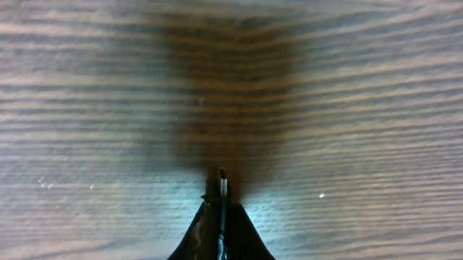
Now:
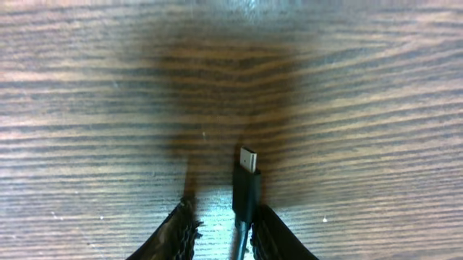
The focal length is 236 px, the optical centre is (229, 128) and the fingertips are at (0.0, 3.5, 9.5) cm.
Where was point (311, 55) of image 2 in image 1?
[318, 18]
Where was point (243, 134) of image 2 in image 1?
[242, 102]
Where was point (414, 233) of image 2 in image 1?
[409, 211]
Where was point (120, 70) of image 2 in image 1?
[112, 25]
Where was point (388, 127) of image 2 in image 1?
[393, 100]
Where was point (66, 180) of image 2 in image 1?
[54, 147]
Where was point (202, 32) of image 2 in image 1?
out of view
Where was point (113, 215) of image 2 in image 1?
[103, 185]
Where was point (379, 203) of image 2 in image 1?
[377, 179]
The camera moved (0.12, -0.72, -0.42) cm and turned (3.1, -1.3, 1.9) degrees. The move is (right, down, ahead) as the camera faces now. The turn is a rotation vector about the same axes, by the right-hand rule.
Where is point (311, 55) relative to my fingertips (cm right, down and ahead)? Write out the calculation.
In image 1: (318, 18)
Lens distortion: small
Without the rotation = (318, 18) rotated by (-3.1, 1.3, -1.9) degrees = (319, 29)
Shift in y = 29 - 55 = -26 px
Pixels from centre = 29 - 128 = -99 px
Depth = (focal length * move down - pixels from centre * move ahead) / shift = (236 * (-0.72) - (-99) * (-0.42)) / (-26) = (-169.92 - 41.58) / (-26) = -211.5 / (-26) = 8.1 cm
Right of the camera = (x - centre x) * depth / focal length = (311 - 229) * 8.1 / 236 = 2.8 cm
Down from the camera = (y - centre y) * depth / focal length = (55 - 128) * 8.1 / 236 = -2.5 cm
Offset = (right, down, depth) - fingertips = (2.8, -2.5, 8.1) - (0.0, 3.5, 9.5) = (2.8, -6.0, -1.4) cm
Between the fingers? no
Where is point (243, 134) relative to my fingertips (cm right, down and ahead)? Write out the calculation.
In image 1: (242, 102)
Lens distortion: small
Without the rotation = (242, 102) rotated by (-3.1, 1.3, -1.9) degrees = (247, 114)
Shift in y = 114 - 134 = -20 px
Pixels from centre = 114 - 128 = -14 px
Depth = (focal length * move down - pixels from centre * move ahead) / shift = (236 * (-0.72) - (-14) * (-0.42)) / (-20) = (-169.92 - 5.88) / (-20) = -175.8 / (-20) = 8.8 cm
Right of the camera = (x - centre x) * depth / focal length = (243 - 229) * 8.8 / 236 = 0.5 cm
Down from the camera = (y - centre y) * depth / focal length = (134 - 128) * 8.8 / 236 = 0.2 cm
Offset = (right, down, depth) - fingertips = (0.5, 0.2, 8.8) - (0.0, 3.5, 9.5) = (0.5, -3.3, -0.7) cm
Between the fingers? no
